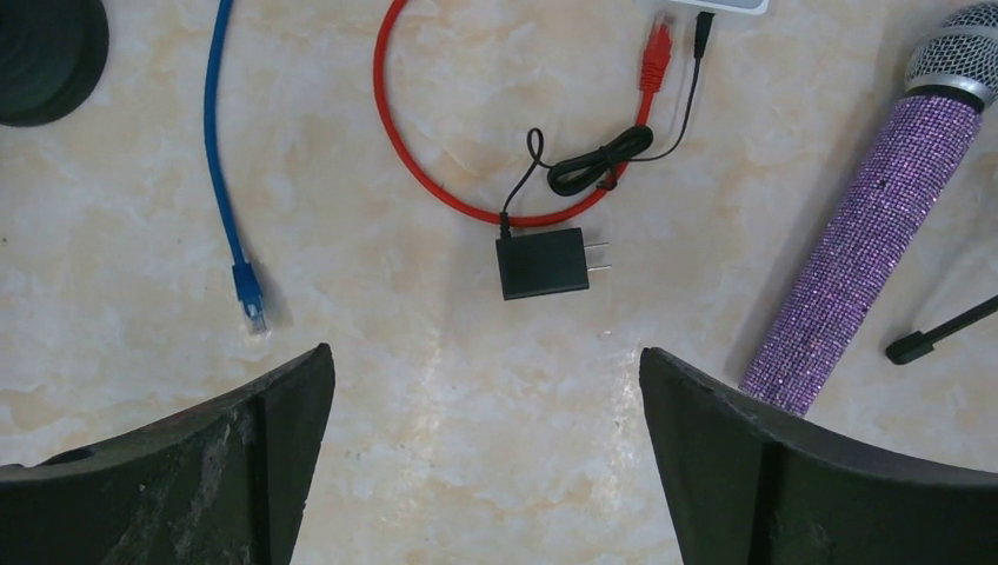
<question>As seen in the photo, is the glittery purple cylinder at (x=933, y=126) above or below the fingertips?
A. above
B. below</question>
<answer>A.</answer>
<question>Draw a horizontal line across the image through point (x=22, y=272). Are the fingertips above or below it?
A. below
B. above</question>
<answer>A.</answer>
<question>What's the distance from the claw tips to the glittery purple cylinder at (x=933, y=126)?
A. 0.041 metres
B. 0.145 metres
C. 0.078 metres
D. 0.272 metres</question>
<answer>D.</answer>
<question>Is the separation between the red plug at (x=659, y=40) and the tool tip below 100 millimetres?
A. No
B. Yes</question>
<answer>A.</answer>
